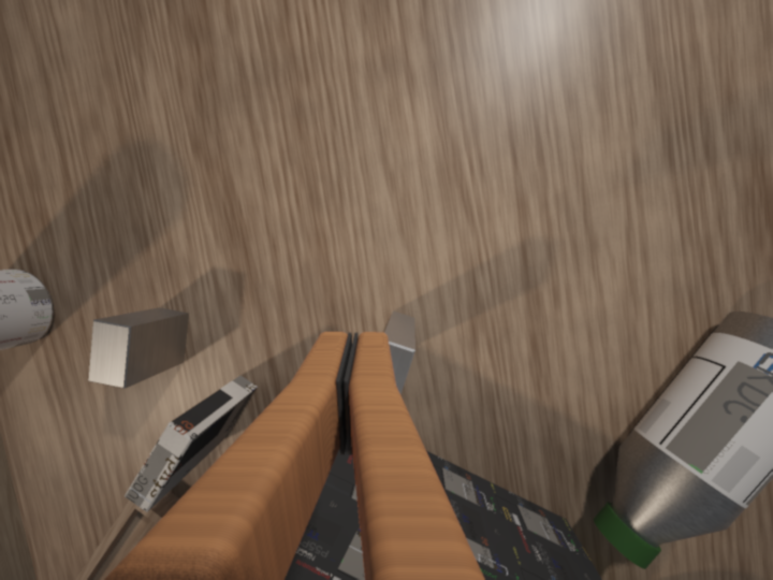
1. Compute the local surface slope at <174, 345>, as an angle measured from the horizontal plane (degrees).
90°.
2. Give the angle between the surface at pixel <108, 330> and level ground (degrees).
1°.
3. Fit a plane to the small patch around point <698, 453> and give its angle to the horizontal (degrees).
42°.
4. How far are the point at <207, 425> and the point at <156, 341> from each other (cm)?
6.7 cm.
